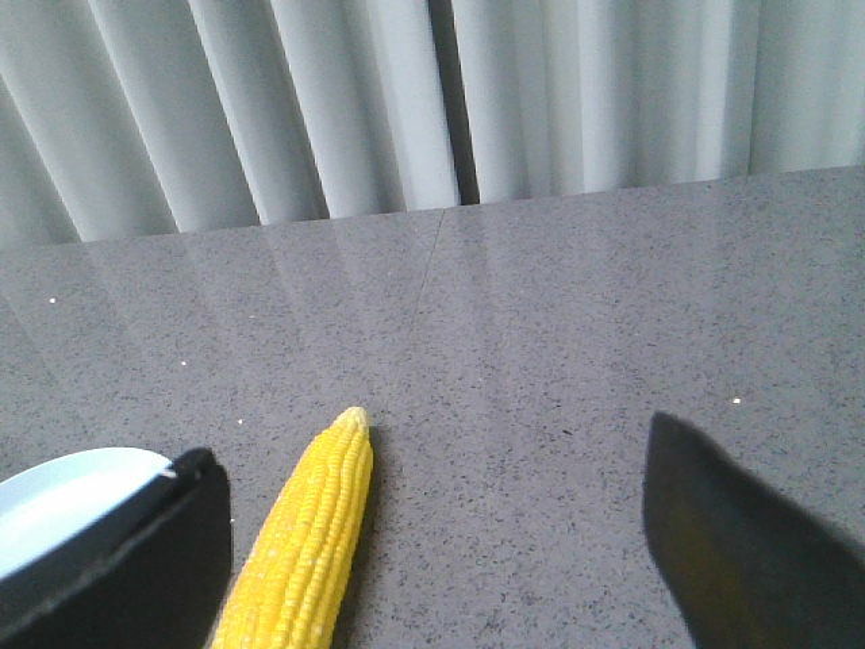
(1) To reach the corn, does the plate at column 64, row 494 need to go left or right, judging by the image?
A. right
B. left
Solution: A.
(2) Picture the gripper moving 45 cm forward the way it points: would its fingertips end up past the plate at column 64, row 494?
A. No
B. Yes
Solution: B.
(3) Does pushing the gripper 20 cm ahead make its fingertips overshoot the corn?
A. No
B. Yes
Solution: B.
